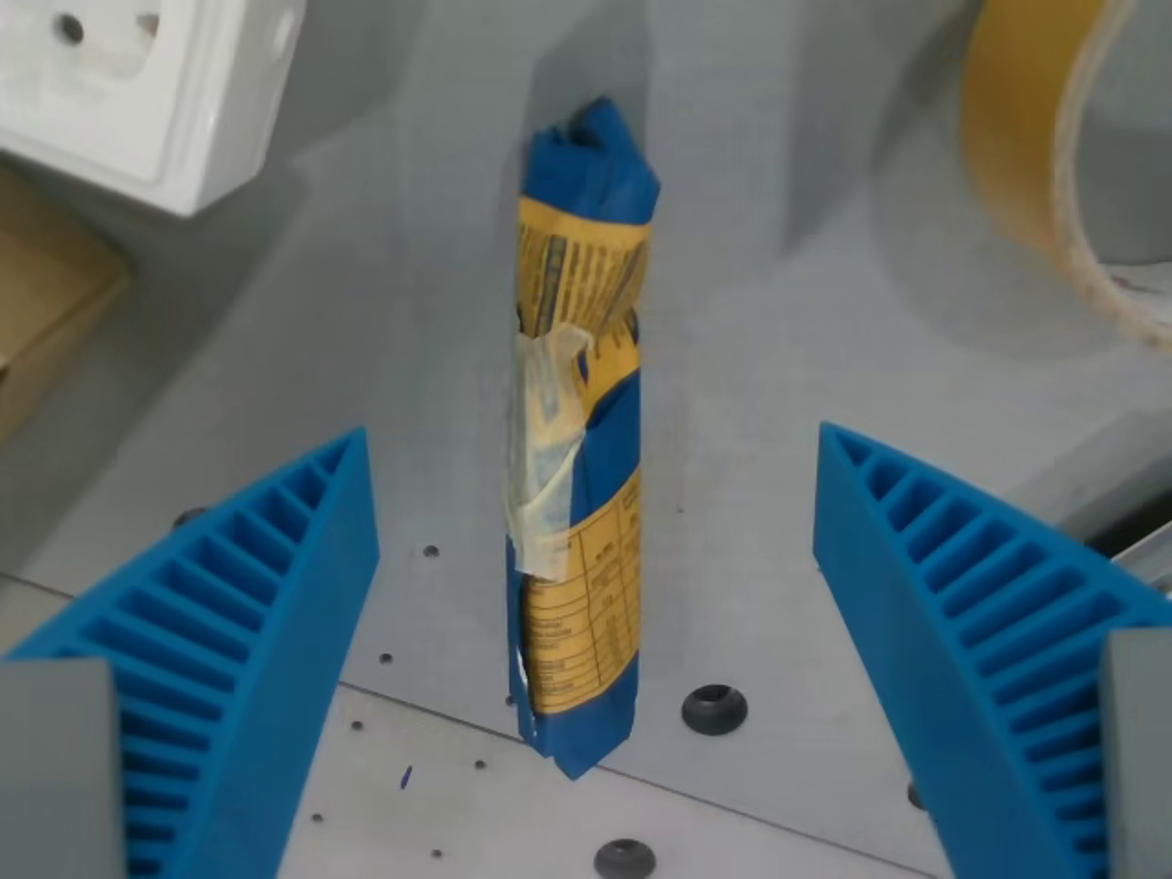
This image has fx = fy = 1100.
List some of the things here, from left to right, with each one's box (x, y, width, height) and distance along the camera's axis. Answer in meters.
- brown cardboard box: [0, 168, 130, 273]; 0.216 m
- white power socket: [0, 0, 306, 216]; 0.186 m
- blue yellow folded wrapper: [507, 99, 152, 679]; 0.206 m
- yellow tape roll: [963, 0, 209, 350]; 0.197 m

